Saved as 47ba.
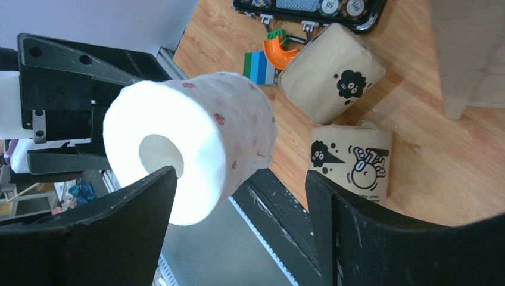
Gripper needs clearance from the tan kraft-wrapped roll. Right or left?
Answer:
Left
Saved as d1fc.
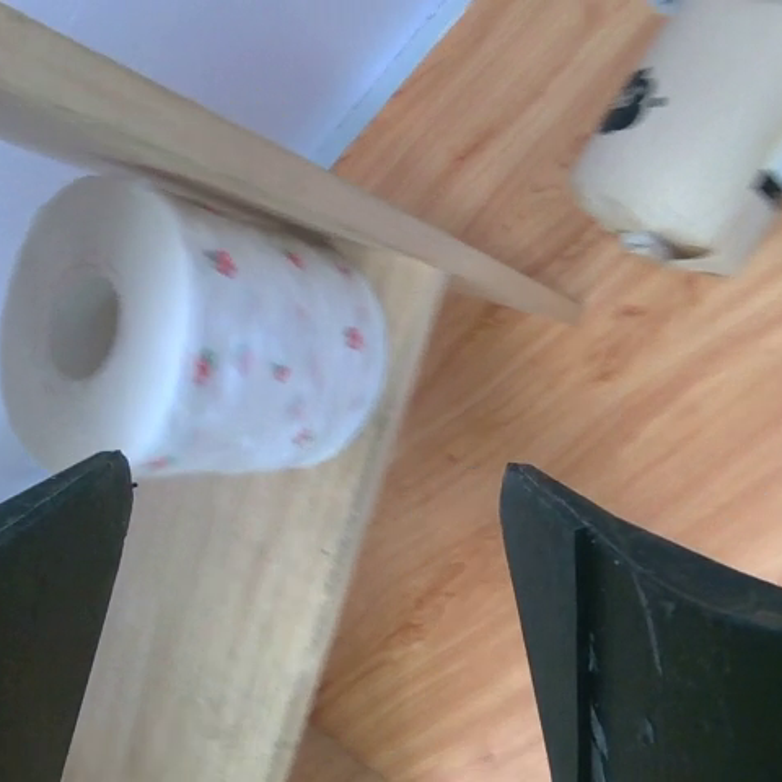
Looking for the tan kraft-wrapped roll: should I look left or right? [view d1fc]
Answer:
Right
